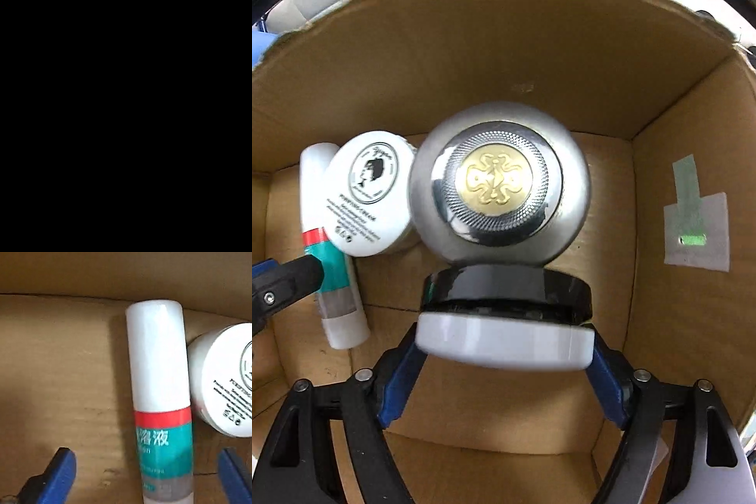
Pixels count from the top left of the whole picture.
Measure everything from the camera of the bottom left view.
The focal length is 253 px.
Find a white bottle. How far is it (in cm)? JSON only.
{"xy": [160, 408], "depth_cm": 13.1}
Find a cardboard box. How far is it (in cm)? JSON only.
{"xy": [45, 376], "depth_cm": 15.0}
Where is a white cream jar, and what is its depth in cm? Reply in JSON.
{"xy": [243, 380], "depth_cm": 13.2}
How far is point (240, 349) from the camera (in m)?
0.131
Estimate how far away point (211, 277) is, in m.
0.114
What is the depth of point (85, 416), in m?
0.156
